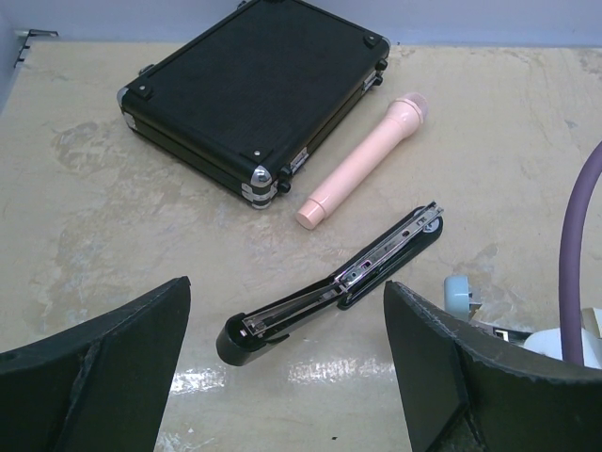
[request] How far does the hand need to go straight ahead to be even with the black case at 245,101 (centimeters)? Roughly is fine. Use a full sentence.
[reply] Only counting the approach direction, the black case at 245,101 is forward of the fingertip plane by 30 cm.
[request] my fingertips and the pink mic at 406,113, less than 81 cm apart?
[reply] yep
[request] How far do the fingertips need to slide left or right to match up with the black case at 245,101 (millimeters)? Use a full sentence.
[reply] In the left-right direction, the black case at 245,101 is displaced from the claw by 57 mm left.
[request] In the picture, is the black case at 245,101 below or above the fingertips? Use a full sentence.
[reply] In the picture, the black case at 245,101 is above the fingertips.
